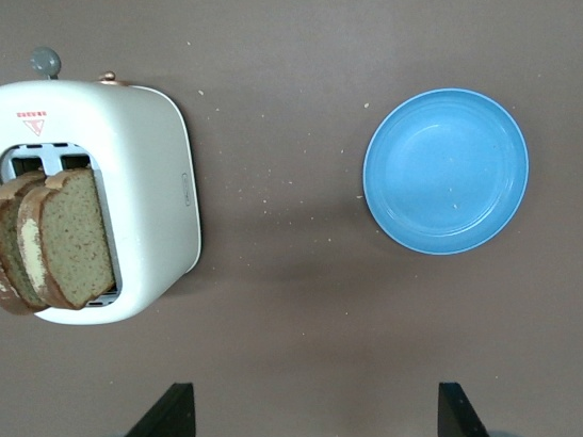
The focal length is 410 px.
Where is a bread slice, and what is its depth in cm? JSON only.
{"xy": [60, 225], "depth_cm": 31.6}
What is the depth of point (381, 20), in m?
0.467
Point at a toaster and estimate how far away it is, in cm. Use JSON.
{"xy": [110, 126], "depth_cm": 34.5}
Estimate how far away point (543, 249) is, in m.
0.546
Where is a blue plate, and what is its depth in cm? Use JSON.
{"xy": [446, 172], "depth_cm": 51.1}
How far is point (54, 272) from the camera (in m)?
0.309
